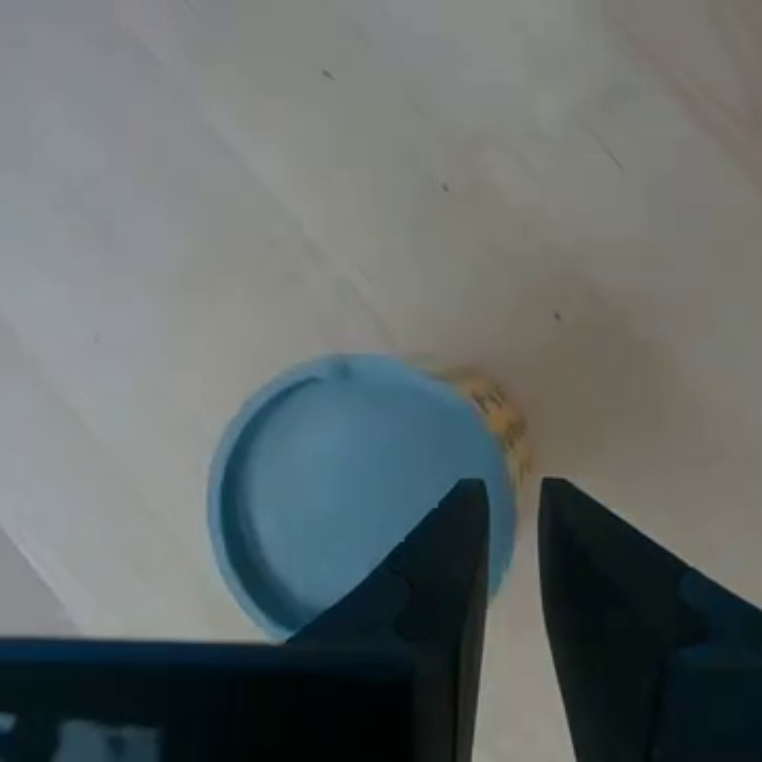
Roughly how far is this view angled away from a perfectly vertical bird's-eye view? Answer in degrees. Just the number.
17
